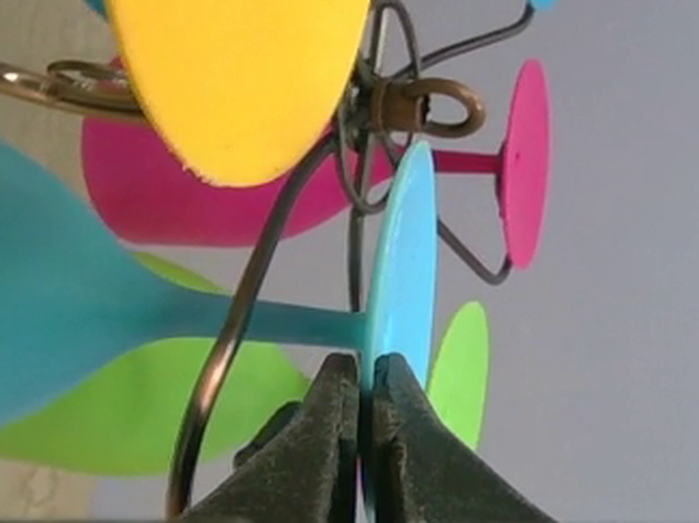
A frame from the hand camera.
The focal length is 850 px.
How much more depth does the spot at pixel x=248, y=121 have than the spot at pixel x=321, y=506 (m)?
0.046 m
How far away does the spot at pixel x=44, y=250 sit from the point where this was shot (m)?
0.168 m
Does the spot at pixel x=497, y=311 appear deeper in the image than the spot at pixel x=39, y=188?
yes
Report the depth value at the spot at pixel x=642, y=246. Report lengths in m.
0.520 m
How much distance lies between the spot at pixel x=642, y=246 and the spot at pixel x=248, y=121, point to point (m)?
0.441 m
